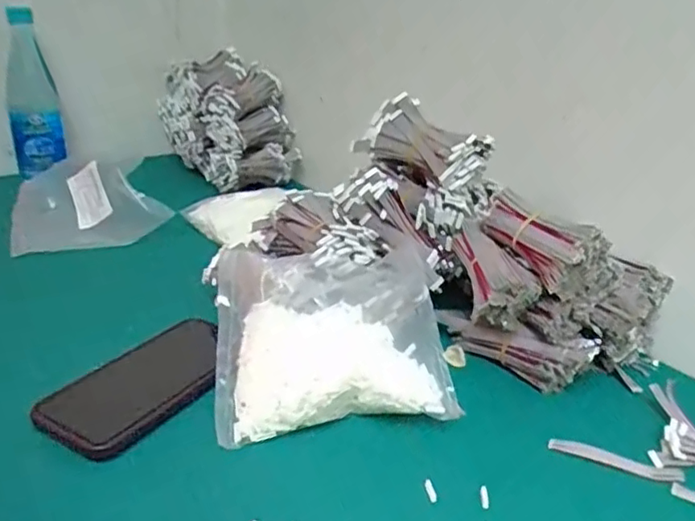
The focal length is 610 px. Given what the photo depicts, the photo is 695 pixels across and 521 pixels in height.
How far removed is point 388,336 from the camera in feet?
1.549

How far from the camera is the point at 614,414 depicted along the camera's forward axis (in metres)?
0.464

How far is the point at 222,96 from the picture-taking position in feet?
2.827

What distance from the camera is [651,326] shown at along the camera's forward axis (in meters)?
0.549

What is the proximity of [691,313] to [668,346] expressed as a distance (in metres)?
0.036

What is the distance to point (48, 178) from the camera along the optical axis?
75.8 cm

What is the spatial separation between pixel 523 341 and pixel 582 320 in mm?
48

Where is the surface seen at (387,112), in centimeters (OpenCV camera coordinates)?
(3.7, -13.6, 56.3)

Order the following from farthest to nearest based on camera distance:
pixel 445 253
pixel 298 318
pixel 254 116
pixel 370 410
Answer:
pixel 254 116, pixel 445 253, pixel 298 318, pixel 370 410

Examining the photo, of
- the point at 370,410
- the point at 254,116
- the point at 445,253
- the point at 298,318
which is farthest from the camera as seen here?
the point at 254,116

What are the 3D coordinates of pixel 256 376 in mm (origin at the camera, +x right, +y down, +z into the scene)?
(-64, 82, 430)

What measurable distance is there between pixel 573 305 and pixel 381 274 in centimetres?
15.0

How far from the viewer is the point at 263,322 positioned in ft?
1.542

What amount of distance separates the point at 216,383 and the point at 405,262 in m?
0.180

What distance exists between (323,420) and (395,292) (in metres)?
0.125

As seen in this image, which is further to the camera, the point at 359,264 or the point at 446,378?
the point at 359,264

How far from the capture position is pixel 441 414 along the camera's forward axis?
0.421 meters

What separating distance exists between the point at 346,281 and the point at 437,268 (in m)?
0.090

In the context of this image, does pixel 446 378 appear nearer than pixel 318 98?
Yes

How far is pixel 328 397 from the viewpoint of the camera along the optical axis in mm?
417

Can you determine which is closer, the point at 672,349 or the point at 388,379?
the point at 388,379

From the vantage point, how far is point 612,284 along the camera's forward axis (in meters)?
0.483

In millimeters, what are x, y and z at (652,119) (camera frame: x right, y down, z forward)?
(289, -134, 578)
